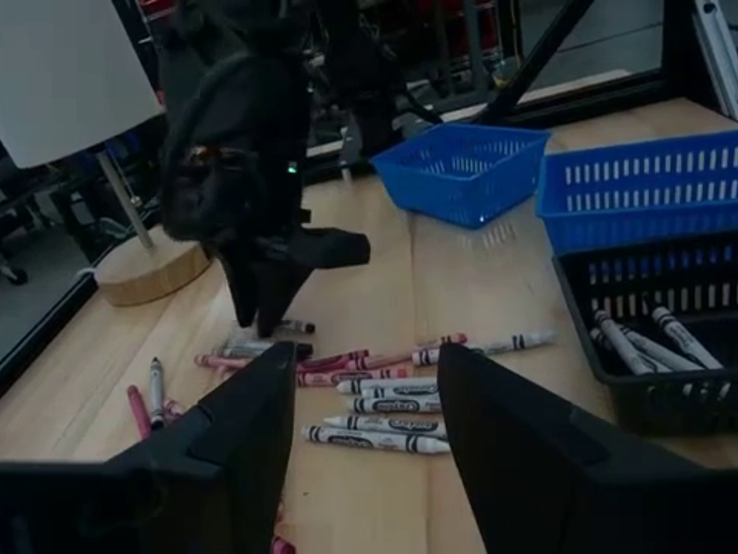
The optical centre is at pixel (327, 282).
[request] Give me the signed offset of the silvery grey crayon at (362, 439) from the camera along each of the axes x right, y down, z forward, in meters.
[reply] (0.021, 0.092, 0.289)
